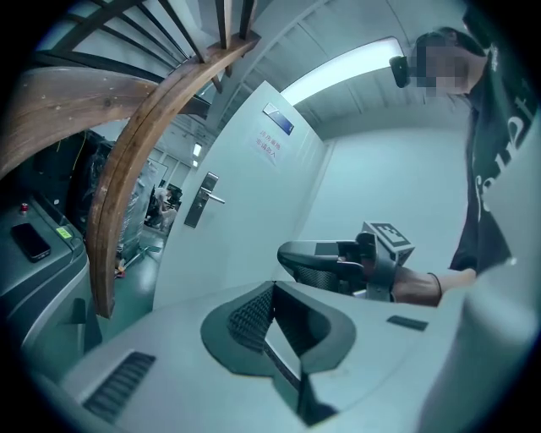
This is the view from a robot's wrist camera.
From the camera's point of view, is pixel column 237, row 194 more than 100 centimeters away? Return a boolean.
false
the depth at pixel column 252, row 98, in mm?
about 680 millimeters
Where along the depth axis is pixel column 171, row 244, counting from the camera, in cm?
about 60.6 centimeters
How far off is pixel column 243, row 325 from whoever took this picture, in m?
about 0.066 meters
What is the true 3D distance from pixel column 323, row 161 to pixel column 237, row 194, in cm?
about 93.2 centimeters
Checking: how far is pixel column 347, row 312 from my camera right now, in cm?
about 5.3 centimeters
